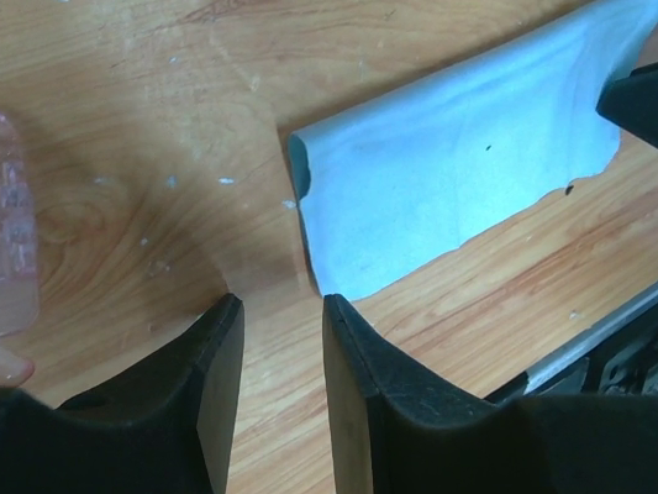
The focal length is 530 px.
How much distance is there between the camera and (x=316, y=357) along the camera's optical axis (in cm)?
18.2

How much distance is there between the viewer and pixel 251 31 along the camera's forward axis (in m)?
0.118

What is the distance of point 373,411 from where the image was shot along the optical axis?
7.3 cm

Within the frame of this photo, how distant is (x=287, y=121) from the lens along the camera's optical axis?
5.27 inches

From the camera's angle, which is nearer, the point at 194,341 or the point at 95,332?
the point at 194,341

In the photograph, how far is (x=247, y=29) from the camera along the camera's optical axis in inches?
4.61

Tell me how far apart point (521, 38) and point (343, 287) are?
0.092m

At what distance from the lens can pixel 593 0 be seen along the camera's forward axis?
0.580 ft

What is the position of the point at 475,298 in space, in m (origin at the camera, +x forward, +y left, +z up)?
(0.218, -0.058, -0.020)

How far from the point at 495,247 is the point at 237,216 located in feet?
0.372

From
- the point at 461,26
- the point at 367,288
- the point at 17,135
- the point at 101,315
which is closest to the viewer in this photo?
the point at 17,135

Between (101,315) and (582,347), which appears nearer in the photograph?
(101,315)

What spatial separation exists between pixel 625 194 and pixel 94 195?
0.740 ft

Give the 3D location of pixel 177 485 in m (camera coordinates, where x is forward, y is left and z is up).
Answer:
(0.064, 0.019, -0.029)

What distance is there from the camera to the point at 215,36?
114mm

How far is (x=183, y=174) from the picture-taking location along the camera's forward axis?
0.124m

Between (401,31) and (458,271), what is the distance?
0.095m

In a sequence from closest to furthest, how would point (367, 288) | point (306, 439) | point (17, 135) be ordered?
point (17, 135) < point (367, 288) < point (306, 439)

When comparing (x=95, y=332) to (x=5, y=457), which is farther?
(x=95, y=332)

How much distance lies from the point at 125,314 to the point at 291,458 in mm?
99

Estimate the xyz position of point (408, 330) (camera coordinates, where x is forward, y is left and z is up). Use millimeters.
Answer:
(204, -29, -31)

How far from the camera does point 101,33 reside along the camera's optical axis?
101 mm
